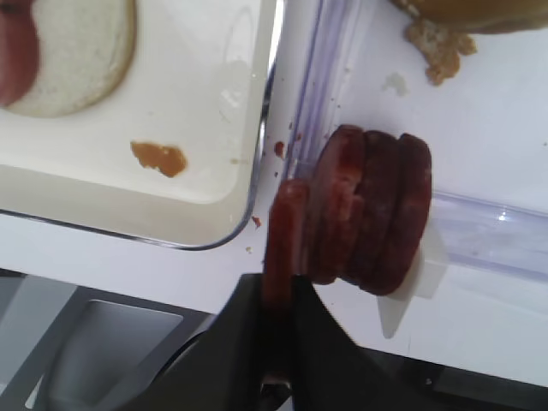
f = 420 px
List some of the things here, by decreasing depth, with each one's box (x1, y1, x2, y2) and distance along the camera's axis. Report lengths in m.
1. gray plastic container: [0, 277, 211, 411]; 0.419 m
2. brown food crumb: [131, 141, 188, 178]; 0.191 m
3. brown food crumb: [274, 141, 284, 159]; 0.186 m
4. clear plastic tray: [0, 0, 284, 250]; 0.173 m
5. clear plastic tray: [285, 0, 548, 279]; 0.172 m
6. round bread bun: [7, 0, 135, 117]; 0.159 m
7. brown food crumb: [405, 19, 477, 86]; 0.158 m

